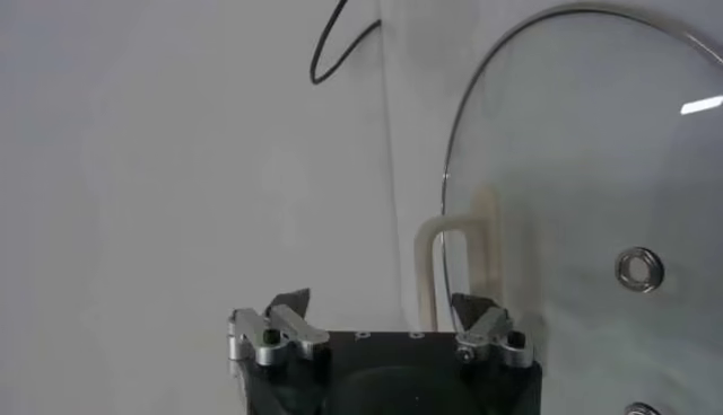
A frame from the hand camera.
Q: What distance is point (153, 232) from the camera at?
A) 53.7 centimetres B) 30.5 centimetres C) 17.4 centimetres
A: A)
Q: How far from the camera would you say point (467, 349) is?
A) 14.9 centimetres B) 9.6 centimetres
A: A)
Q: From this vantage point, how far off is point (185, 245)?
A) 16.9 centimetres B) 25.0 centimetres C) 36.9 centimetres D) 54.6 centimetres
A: D)
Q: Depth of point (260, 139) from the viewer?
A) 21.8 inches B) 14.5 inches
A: A)
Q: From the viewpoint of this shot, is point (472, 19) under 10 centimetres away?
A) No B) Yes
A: A)
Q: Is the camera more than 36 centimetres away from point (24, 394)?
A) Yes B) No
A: A)
